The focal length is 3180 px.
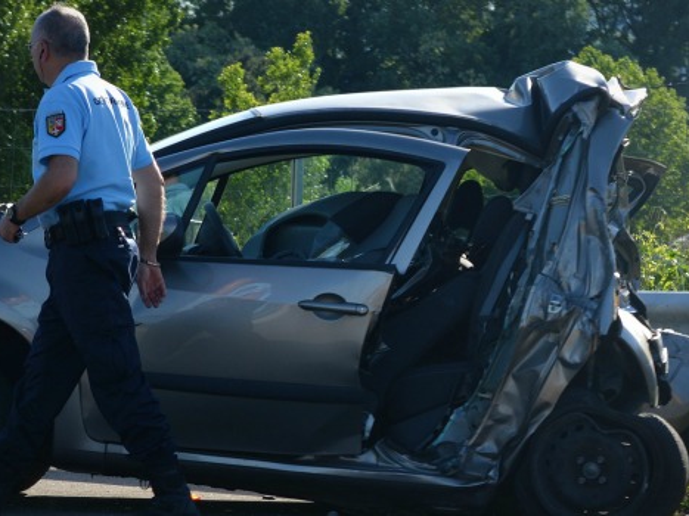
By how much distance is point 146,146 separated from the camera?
11.0m

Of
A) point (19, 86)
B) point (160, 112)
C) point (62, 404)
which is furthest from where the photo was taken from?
point (160, 112)

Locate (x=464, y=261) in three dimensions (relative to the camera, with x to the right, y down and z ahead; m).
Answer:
(0.45, 0.01, 12.06)

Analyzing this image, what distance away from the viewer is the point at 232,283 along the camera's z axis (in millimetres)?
11344

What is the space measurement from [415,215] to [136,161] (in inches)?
46.8

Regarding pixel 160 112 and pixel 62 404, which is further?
pixel 160 112

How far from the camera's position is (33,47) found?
10836mm

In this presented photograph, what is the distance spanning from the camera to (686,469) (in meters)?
11.5

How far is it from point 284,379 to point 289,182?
1.82 m

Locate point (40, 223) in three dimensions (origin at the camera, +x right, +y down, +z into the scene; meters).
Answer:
(-1.04, -0.12, 10.90)

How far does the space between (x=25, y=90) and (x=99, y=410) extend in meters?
24.0

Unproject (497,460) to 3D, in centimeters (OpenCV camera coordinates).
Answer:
(55, 72, 1135)

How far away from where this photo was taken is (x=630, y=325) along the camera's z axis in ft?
38.8

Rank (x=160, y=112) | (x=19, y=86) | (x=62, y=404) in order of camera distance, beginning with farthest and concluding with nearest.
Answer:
(x=160, y=112) > (x=19, y=86) > (x=62, y=404)

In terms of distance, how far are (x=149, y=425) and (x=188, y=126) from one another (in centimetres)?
6076

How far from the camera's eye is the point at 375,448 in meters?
11.4

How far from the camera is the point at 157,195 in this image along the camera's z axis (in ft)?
35.6

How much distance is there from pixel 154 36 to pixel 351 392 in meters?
34.7

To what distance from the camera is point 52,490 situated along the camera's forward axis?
13234mm

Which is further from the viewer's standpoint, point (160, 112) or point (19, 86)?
point (160, 112)

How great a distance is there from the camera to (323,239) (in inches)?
464

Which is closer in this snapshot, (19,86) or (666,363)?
(666,363)

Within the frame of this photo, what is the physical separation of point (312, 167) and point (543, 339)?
1549 millimetres
